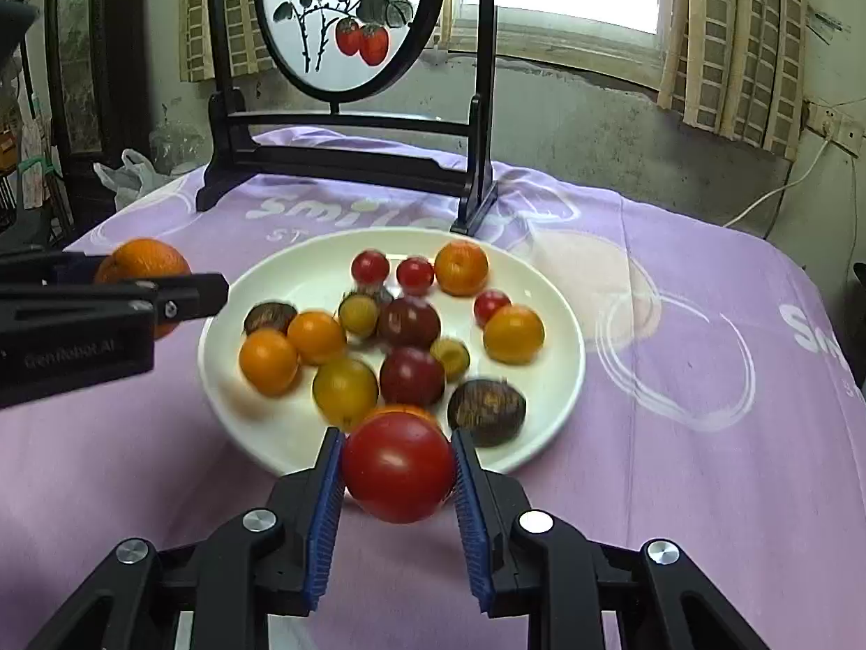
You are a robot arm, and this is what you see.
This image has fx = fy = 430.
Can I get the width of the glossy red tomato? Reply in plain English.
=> That'd be about 28 mm.
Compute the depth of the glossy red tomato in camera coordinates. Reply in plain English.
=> It's 100 mm away.
